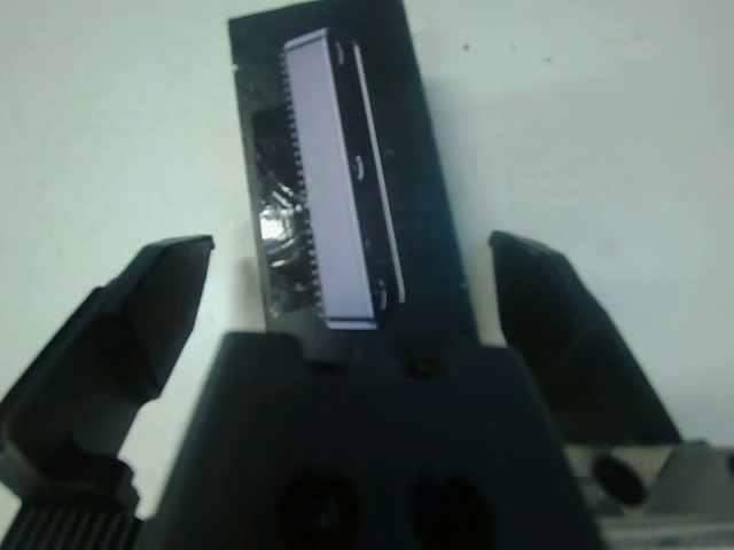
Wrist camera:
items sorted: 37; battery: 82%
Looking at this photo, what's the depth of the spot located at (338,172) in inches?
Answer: 3.6
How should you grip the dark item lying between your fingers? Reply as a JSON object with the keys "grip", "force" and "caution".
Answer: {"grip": "close the fingers on its two long sides", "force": "gentle", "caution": "avoid crushing it or scraping the surface beneath"}
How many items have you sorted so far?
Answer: 37 items
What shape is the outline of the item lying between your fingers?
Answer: It is a long, narrow rectangle.
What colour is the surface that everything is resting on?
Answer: Off-white
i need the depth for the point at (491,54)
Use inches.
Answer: 5.1
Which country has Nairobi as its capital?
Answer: Kenya
